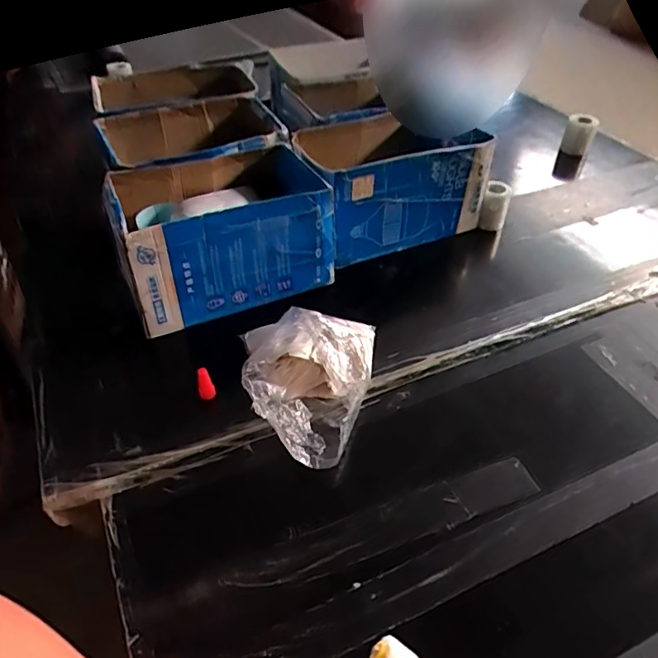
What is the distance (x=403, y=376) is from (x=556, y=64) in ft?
3.688

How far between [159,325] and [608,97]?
136.7 centimetres

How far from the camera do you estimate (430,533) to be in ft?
1.637

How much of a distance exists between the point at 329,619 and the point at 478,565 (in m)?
0.142

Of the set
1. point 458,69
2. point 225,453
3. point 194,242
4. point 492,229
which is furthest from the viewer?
point 458,69

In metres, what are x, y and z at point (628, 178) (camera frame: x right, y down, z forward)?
(0.574, -0.287, 1.004)

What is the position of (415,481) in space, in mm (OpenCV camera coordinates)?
(88, 155, 534)

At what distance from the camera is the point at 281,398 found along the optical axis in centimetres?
57.8

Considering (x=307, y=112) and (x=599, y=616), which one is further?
(x=307, y=112)

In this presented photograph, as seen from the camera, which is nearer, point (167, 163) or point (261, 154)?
point (167, 163)

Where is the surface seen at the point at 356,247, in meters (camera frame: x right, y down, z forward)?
(0.042, -0.122, 0.787)

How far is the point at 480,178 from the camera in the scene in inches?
32.04

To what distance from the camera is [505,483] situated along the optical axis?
0.538 m

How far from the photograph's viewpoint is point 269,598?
18.07 inches

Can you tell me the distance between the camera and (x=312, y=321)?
0.632 meters

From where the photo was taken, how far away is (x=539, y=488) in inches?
21.09

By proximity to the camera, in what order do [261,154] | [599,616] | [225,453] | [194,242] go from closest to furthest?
1. [599,616]
2. [225,453]
3. [194,242]
4. [261,154]

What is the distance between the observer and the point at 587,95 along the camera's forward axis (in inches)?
54.87

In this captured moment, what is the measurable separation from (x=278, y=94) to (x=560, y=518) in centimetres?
92.7

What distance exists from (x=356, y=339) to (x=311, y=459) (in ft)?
0.521

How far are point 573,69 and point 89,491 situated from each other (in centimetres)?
147.9

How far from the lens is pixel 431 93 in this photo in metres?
1.202

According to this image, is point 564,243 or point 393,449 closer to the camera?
point 393,449
